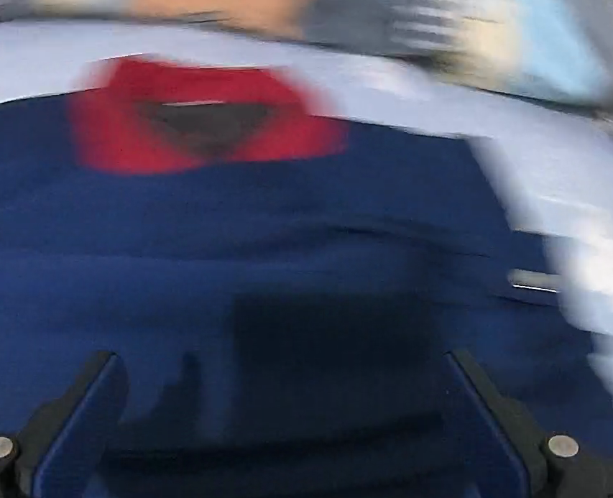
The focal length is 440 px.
Please report the distance between the lens and the spot at (366, 366). Report lengths in millimeters. Answer in JSON.

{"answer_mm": 207}

What's the range from the camera to the spot at (439, 300)? Report lengths in millimeters. Answer in JSON.

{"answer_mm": 242}

Estimate, in the real 3D scene, the distance from the spot at (297, 249) to the spot at (104, 310). Report lengths in millimeters. Answer in JSON.

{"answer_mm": 108}

Please report the distance between the lens and the spot at (297, 249). Report lengths in millimeters. Answer in JSON.

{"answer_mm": 246}

What's the depth of the spot at (104, 310) in this frame? Report lengths in millimeters. Answer in JSON.

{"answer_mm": 192}

Now determine: the spot at (326, 90) or the spot at (300, 366), which is farther from the camera? Answer in JSON.

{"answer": "spot at (326, 90)"}

